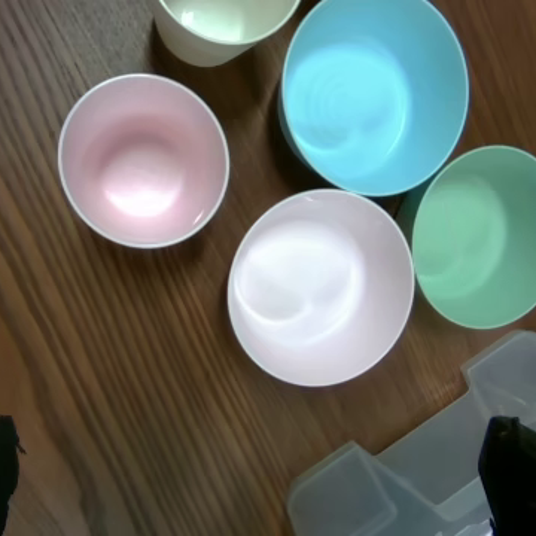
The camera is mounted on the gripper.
horizontal and vertical TCP correction for the light blue cup ... Right by 8.3 cm, up by 4.0 cm
the light blue cup approach depth from the jaw tips ... 27.4 cm
